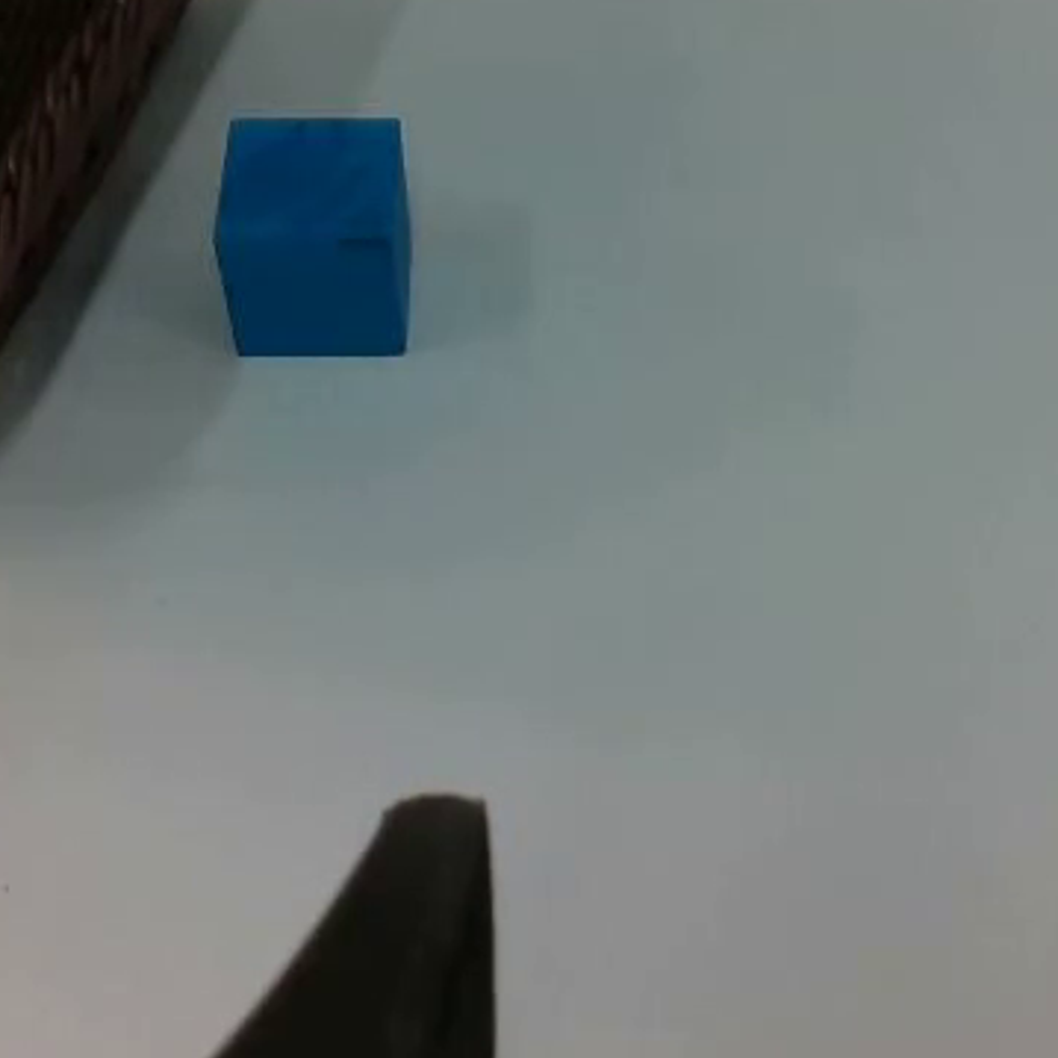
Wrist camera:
Looking at the small blue cube at column 316, row 216, how wide is it?
(1) 10.0 cm
(2) 5.0 cm
2
